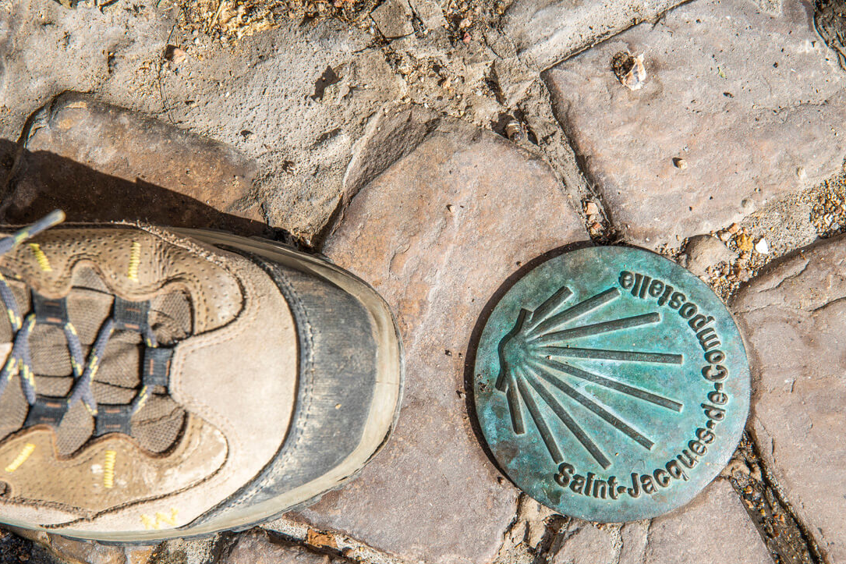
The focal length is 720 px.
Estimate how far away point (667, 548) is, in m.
0.269
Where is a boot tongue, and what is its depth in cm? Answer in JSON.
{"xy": [59, 363], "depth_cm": 21.4}
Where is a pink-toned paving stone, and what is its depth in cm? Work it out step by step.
Position in the image: (439, 310)
Opposite edges: (412, 558), (465, 127)
Apparent size = √((465 - 412)² + (558 - 127)²) = 434 px
Physical size ≈ 16.6 cm
Distance = focal length · physical size / apparent size = 720 · 16.6 / 434 = 27.5 cm
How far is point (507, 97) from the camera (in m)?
0.279
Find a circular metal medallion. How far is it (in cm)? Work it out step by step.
Position in the image: (611, 384)
Opposite edges: (504, 296), (717, 473)
Apparent size = √((717 - 504)² + (473 - 296)²) = 277 px
Physical size ≈ 10.2 cm
Distance = focal length · physical size / apparent size = 720 · 10.2 / 277 = 26.5 cm
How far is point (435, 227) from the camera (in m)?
0.277
